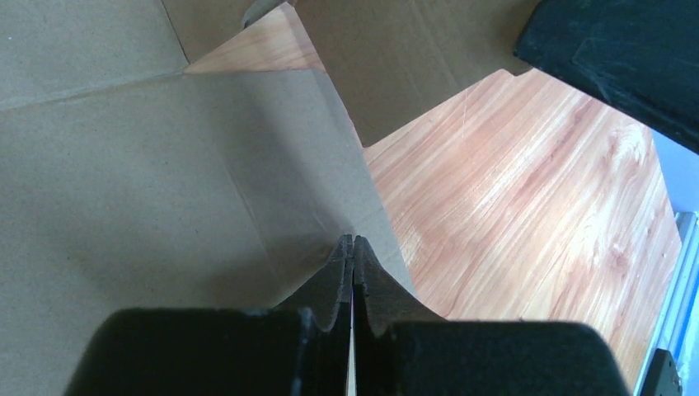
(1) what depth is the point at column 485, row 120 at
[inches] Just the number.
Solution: 8.5
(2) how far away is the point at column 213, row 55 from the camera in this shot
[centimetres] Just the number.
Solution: 12.6
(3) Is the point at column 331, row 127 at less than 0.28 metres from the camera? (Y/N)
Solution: Y
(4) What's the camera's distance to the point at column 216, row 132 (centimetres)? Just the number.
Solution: 12.5
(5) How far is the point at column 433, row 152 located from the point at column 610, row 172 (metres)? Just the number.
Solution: 0.233
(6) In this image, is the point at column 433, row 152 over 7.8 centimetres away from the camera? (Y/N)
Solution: Y
